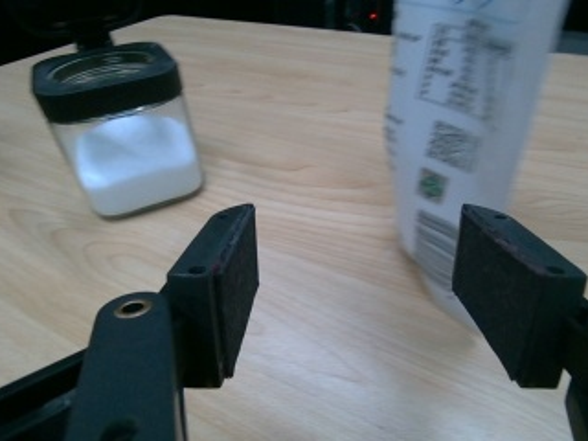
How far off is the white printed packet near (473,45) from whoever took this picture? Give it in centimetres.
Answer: Maybe 13.1 centimetres.
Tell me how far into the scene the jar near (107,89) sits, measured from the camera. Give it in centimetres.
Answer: That's 19.8 centimetres.
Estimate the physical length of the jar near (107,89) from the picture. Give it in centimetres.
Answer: That's around 10.4 centimetres.
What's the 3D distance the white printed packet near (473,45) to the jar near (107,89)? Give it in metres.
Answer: ~0.171 metres
